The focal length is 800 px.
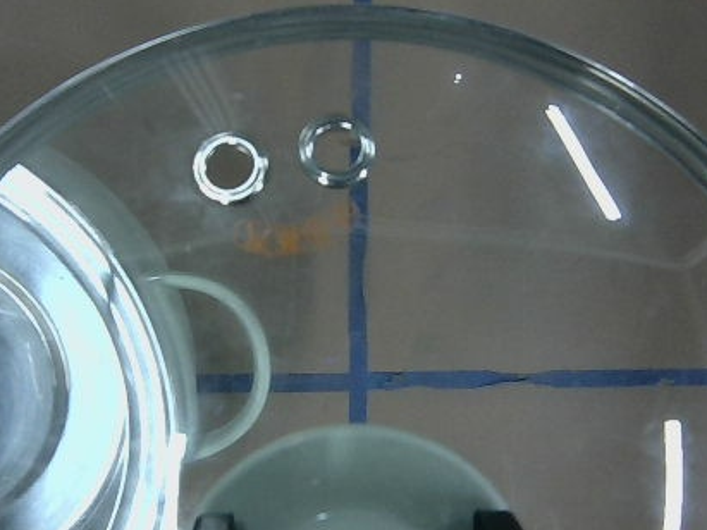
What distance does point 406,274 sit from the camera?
1.405 ft

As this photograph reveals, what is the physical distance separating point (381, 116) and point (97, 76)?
24.8cm

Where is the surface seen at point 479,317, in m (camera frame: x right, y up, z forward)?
(0.068, -0.028, 0.437)

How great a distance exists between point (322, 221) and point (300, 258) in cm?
2.3

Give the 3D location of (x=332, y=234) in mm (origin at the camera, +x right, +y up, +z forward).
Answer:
(-11, 16, 420)

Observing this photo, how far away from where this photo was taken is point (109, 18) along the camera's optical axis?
0.390m

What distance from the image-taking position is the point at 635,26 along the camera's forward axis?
0.441 meters

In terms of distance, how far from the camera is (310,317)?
0.420m

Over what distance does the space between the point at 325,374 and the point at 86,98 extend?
263 millimetres

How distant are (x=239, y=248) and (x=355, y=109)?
0.094 m

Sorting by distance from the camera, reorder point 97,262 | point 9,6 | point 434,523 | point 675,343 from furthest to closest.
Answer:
point 675,343 > point 9,6 > point 97,262 > point 434,523

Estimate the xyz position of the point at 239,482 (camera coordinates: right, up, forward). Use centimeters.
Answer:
(-2.1, -4.1, 14.9)

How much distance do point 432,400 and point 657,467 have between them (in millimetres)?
138

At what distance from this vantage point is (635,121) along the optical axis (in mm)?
192

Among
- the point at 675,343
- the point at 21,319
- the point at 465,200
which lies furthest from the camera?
the point at 675,343

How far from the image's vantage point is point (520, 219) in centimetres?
43.8

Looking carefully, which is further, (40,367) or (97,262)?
(40,367)

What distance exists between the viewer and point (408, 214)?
1.398 feet

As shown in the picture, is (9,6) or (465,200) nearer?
(9,6)

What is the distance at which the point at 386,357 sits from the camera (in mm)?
429

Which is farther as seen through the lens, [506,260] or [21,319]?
[506,260]

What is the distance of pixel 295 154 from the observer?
0.415 metres
